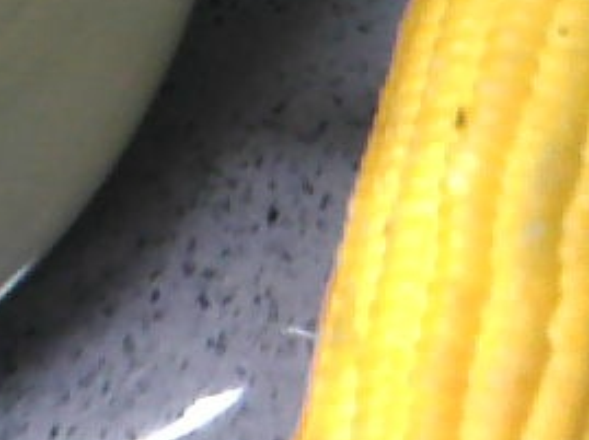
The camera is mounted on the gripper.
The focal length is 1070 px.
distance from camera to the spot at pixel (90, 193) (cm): 20.6
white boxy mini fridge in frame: No.
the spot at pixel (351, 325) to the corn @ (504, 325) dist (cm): 2.3
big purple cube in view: No.
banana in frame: No.
